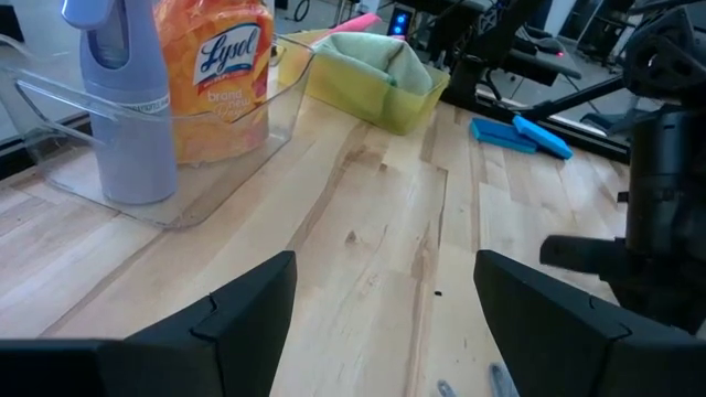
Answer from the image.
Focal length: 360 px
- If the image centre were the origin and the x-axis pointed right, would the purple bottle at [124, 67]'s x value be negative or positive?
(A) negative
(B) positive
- A
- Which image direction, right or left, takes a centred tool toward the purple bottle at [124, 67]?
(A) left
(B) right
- A
